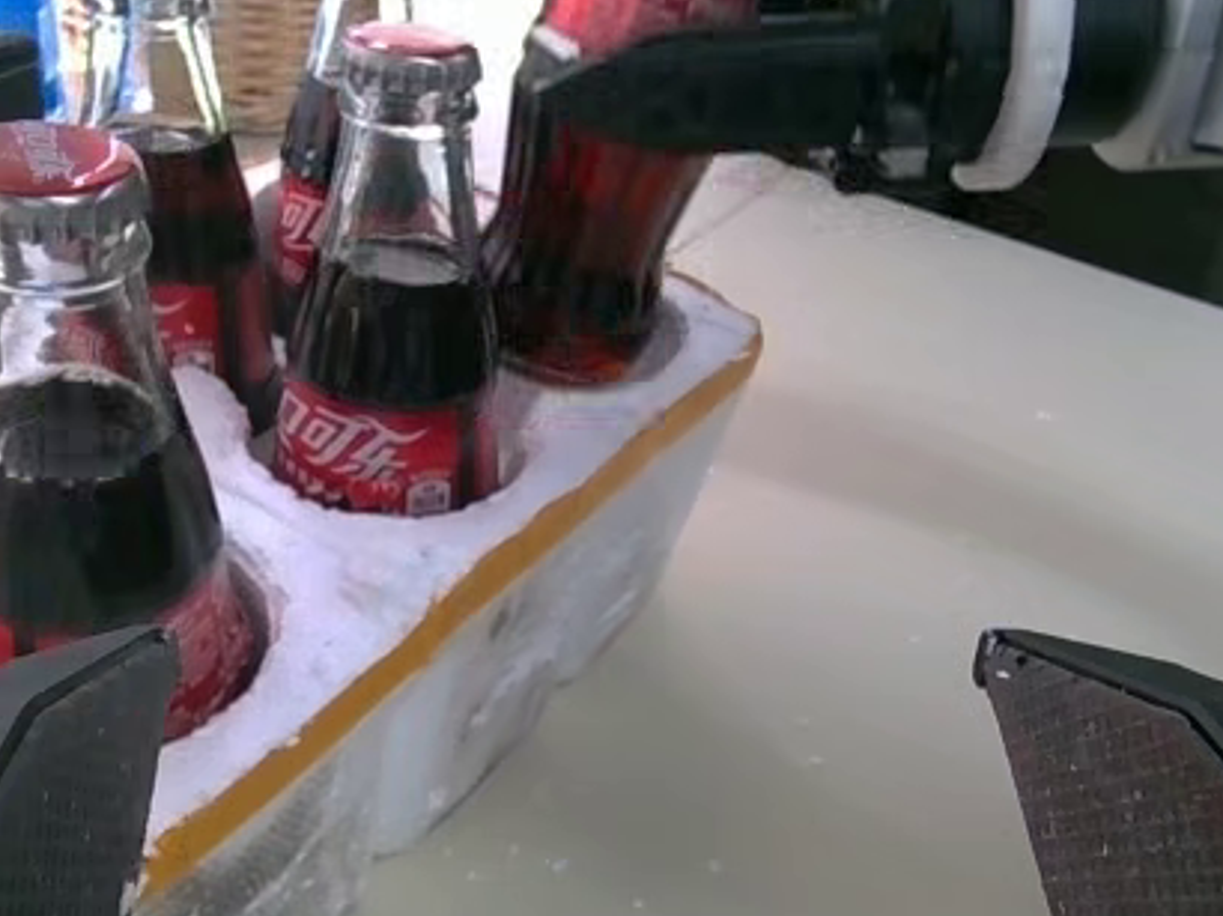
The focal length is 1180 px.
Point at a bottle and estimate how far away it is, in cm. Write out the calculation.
Position in the image: (386, 431)
Edge pixels: (386, 25), (386, 511)
Size in the image = 511 - 25 = 486 px
Physical size ≈ 9.9 cm
Distance = focal length × physical size / size in the image = 1180 × 9.9 / 486 = 24.0 cm
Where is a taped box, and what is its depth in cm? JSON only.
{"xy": [425, 640], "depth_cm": 23.8}
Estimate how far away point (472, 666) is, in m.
0.272
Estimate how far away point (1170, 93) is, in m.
0.253
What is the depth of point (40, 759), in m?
0.075
